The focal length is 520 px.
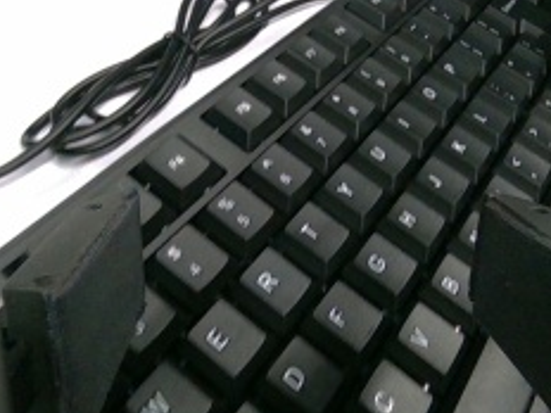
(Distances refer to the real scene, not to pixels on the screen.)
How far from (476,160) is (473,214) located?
0.88 inches

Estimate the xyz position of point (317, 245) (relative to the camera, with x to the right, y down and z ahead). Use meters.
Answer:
(0.011, 0.010, 0.136)

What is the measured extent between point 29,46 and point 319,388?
6.17 inches

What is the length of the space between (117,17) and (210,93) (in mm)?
71

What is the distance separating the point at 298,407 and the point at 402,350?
30 mm

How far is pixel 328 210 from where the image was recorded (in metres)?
0.147

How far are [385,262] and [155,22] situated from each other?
136 millimetres

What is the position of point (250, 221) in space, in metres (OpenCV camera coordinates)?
(-0.007, 0.004, 0.135)

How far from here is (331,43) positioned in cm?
18.5

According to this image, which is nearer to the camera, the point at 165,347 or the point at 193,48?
the point at 165,347

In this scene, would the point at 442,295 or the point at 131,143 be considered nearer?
the point at 442,295

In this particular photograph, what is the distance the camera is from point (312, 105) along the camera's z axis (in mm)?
169

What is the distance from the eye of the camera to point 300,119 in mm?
161

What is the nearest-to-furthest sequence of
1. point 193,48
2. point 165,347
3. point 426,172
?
point 165,347
point 426,172
point 193,48

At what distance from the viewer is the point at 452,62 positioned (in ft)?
0.630

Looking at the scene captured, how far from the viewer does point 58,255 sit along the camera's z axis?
7.2 cm

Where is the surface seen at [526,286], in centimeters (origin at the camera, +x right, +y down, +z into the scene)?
(4.1, 1.3, 8.5)

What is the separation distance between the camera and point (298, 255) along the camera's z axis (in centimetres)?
13.6

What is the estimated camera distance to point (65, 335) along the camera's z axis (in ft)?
0.214

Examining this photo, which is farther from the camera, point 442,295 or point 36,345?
point 442,295

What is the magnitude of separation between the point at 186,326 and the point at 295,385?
28 millimetres

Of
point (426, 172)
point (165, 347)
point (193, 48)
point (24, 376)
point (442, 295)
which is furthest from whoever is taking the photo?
point (193, 48)

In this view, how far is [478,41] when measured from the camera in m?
0.203
